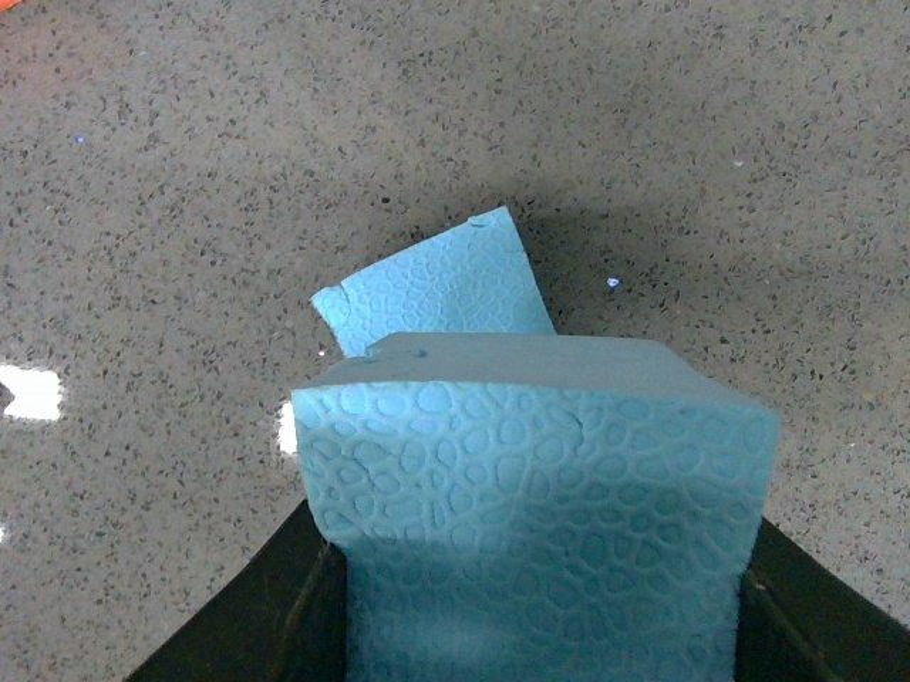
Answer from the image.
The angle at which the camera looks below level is 87 deg.
